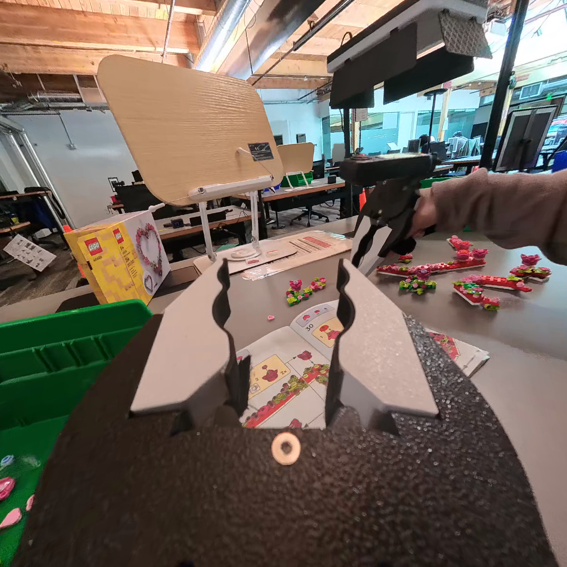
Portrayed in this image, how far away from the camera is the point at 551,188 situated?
0.259 m

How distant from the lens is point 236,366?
80mm

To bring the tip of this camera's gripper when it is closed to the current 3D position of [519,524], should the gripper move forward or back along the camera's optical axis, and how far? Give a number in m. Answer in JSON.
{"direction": "back", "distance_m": 0.109}

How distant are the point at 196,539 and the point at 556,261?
430mm

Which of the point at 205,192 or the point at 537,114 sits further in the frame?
the point at 537,114

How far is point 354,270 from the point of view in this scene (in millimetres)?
119

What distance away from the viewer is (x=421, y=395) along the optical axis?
0.210ft

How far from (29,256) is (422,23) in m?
4.488

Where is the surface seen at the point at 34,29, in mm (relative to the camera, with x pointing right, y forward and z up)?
(-3654, 3497, 3732)

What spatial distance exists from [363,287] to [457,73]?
767 millimetres

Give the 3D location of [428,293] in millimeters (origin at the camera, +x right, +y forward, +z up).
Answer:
(209, 343, -15)

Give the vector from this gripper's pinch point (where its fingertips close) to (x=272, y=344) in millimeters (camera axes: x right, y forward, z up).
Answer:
(-13, 127, -87)

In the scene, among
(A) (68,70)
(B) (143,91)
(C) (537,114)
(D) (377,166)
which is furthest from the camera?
(A) (68,70)

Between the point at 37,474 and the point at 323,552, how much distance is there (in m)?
0.261

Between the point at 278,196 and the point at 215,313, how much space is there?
6.088ft

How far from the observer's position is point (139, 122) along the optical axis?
15.15 inches

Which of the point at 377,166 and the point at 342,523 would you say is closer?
the point at 342,523

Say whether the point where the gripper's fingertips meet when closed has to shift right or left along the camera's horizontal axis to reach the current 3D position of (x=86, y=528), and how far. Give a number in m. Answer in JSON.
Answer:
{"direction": "left", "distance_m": 0.033}

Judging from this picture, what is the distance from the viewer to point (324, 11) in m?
4.004

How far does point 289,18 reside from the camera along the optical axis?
286.7cm

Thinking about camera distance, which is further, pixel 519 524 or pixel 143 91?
pixel 143 91

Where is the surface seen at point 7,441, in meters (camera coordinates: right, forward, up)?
(-0.241, 0.208, -0.138)

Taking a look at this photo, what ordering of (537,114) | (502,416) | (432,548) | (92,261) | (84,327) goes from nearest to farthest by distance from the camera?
(432,548) < (502,416) < (84,327) < (92,261) < (537,114)

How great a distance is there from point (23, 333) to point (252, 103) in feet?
1.958

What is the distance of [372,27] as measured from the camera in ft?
1.596

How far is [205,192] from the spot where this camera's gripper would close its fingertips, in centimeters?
35.1

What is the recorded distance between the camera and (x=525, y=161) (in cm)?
143.6
